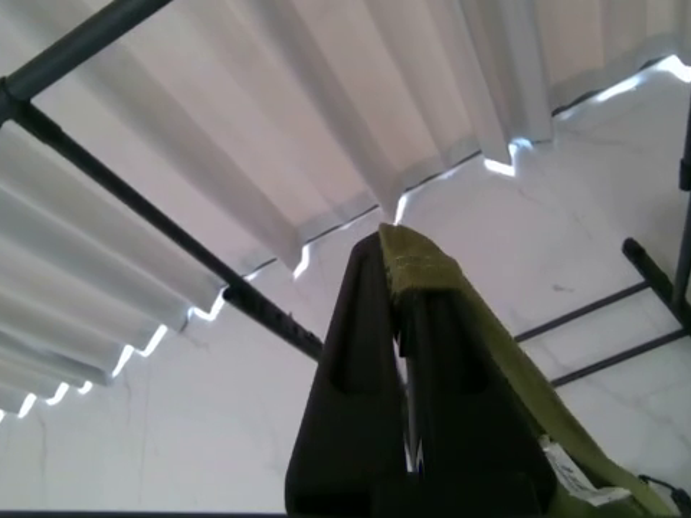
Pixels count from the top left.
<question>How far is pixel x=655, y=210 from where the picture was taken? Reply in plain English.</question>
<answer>Seen from the camera, pixel x=655, y=210 lies at a depth of 49 in.</answer>
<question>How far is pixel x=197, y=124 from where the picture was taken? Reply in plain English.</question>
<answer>Seen from the camera, pixel x=197, y=124 lies at a depth of 52 in.</answer>
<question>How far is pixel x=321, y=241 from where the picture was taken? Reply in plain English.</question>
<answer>Seen from the camera, pixel x=321, y=241 lies at a depth of 70 in.</answer>
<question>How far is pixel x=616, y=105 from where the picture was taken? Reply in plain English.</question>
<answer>Seen from the camera, pixel x=616, y=105 lies at a depth of 58 in.</answer>
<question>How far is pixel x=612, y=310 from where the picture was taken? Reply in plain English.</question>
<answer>Seen from the camera, pixel x=612, y=310 lies at a depth of 46 in.</answer>
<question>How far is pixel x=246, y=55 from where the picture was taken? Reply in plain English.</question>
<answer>Seen from the camera, pixel x=246, y=55 lies at a depth of 47 in.</answer>
